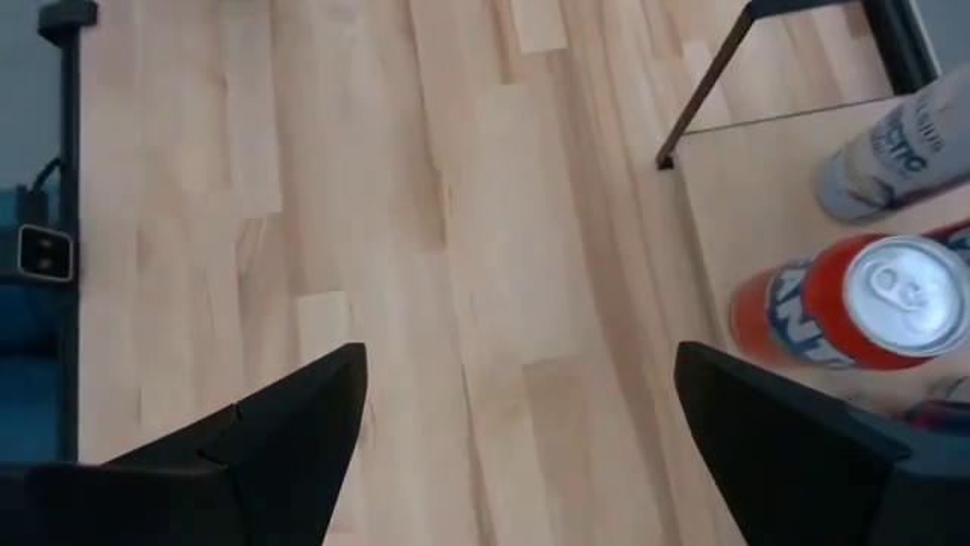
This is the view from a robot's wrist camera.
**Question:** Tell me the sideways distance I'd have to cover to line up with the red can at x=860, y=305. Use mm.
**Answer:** right: 158 mm

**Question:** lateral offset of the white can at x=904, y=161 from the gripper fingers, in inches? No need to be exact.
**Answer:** right: 9 in

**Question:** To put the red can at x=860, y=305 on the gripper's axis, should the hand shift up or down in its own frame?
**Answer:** down

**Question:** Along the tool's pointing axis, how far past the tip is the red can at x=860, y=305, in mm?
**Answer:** 103 mm

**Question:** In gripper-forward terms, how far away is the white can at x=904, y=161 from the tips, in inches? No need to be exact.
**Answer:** 7 in

